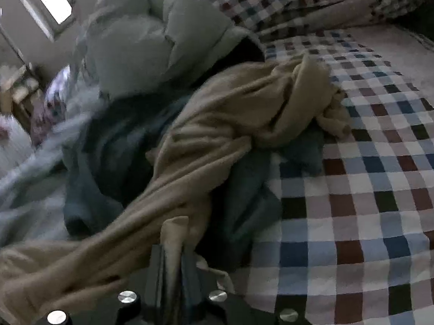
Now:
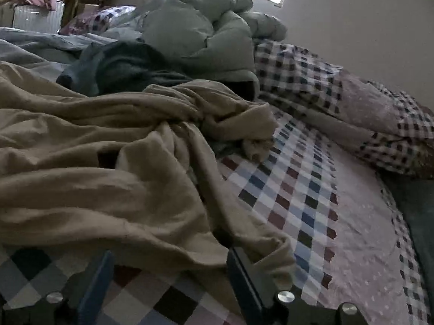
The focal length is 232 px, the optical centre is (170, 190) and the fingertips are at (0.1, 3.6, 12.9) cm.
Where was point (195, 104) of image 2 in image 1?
[236, 137]
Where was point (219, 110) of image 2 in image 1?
[267, 114]
